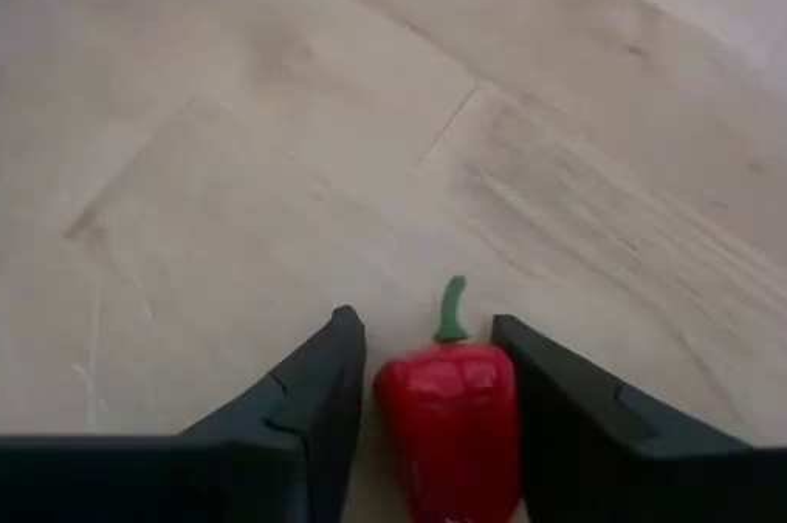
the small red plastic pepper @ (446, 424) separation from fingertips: 3 cm
